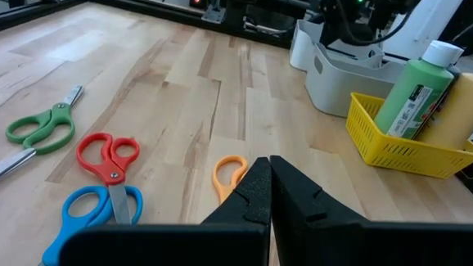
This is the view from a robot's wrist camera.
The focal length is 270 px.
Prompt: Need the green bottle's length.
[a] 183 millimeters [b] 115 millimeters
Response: b

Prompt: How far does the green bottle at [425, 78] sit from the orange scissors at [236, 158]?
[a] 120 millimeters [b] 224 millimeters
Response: b

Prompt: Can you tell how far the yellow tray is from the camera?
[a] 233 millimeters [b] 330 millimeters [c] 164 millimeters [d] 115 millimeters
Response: b

